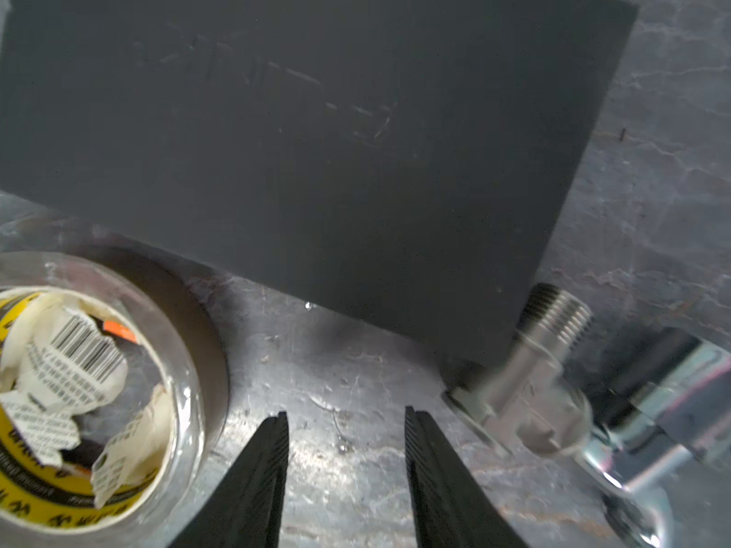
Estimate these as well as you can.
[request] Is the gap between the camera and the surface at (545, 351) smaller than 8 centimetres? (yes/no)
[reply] no
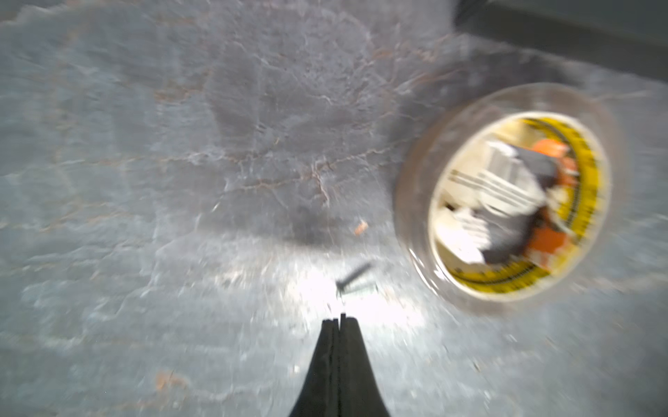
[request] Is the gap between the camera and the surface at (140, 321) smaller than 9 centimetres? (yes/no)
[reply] no
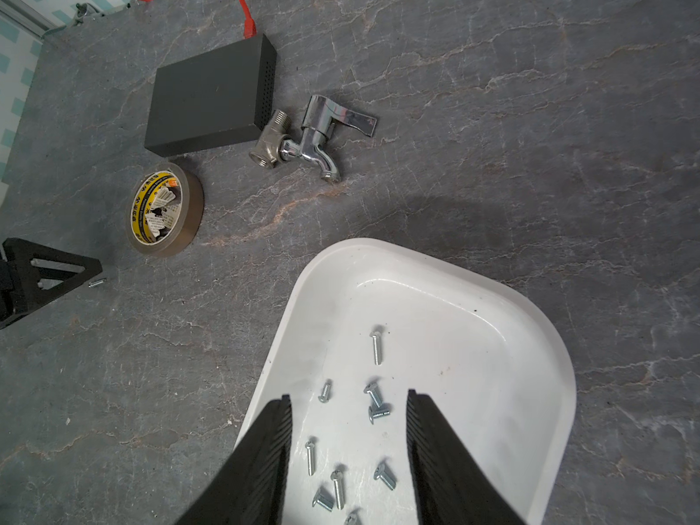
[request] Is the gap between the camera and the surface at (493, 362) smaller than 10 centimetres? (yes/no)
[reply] no
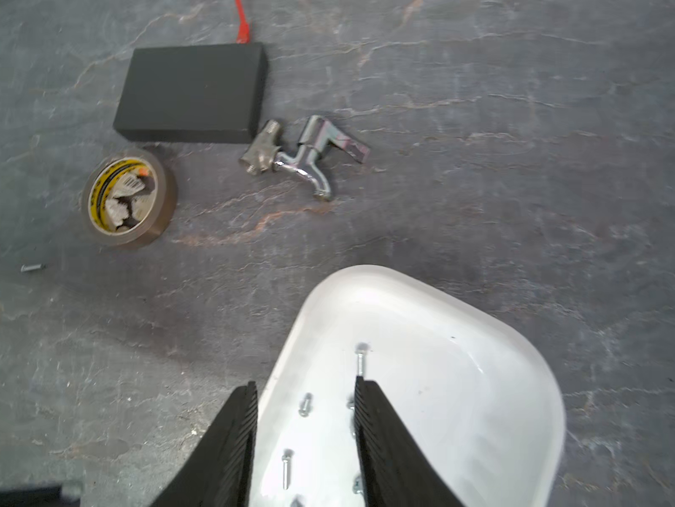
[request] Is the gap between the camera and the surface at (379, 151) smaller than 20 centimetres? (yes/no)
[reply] no
